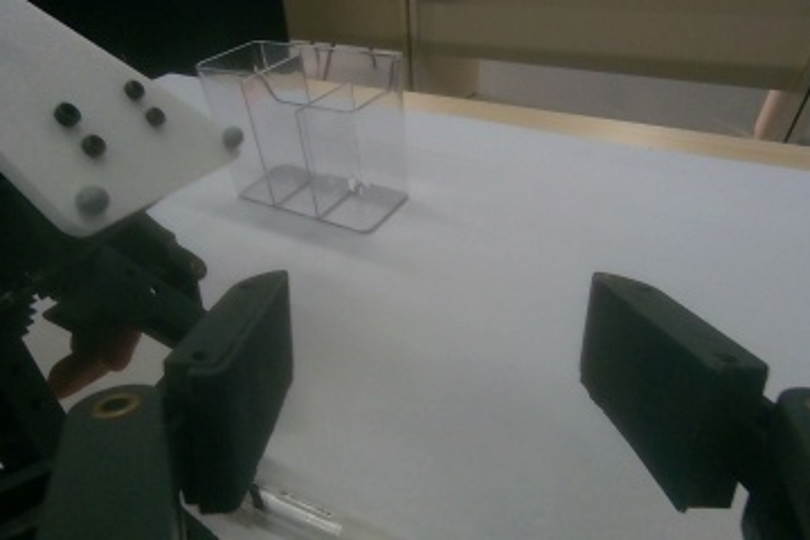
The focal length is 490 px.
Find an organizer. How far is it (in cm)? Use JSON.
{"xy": [311, 129], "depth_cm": 29.7}
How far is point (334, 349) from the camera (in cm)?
25.4
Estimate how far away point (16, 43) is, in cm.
10.5
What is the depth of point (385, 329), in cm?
26.3
